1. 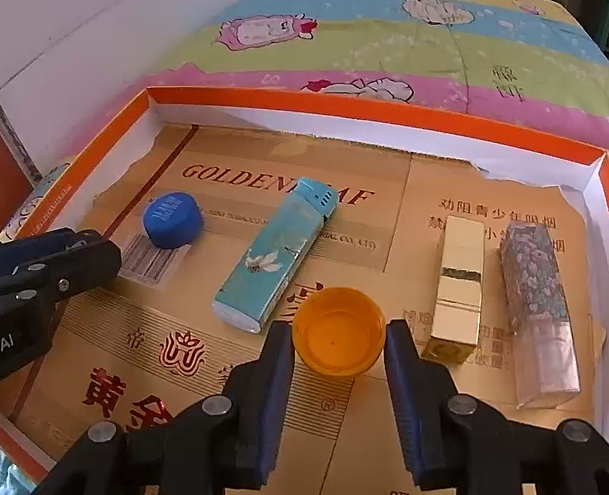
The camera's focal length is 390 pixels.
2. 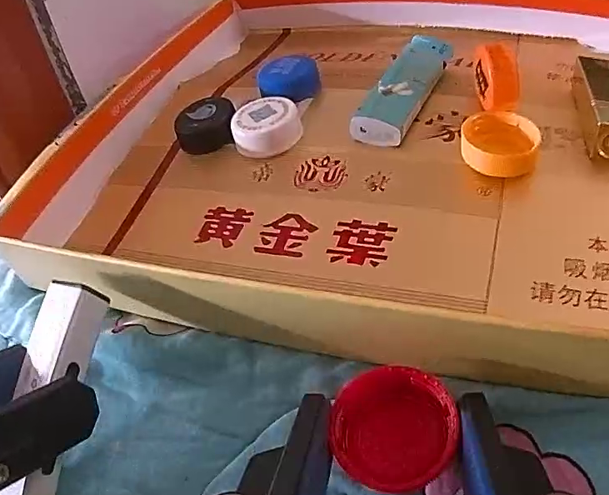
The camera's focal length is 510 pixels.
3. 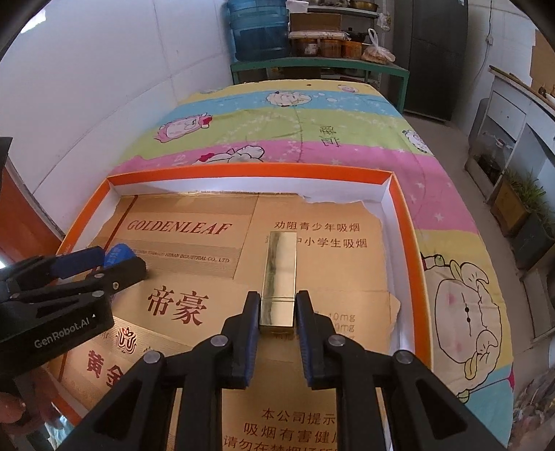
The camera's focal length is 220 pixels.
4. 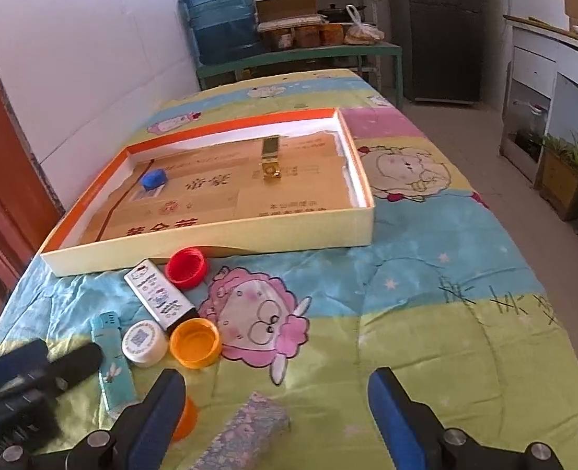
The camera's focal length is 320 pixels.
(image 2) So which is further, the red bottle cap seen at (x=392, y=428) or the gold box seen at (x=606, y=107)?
The gold box

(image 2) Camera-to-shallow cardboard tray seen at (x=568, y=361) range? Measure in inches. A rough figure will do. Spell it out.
Four inches

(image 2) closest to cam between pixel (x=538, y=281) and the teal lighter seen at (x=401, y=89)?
Pixel (x=538, y=281)

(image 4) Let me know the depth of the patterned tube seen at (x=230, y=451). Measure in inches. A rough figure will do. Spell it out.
Five inches

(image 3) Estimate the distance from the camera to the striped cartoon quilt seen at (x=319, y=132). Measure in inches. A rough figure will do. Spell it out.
Eleven inches

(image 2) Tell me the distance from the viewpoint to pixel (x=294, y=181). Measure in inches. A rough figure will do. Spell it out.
Eight inches

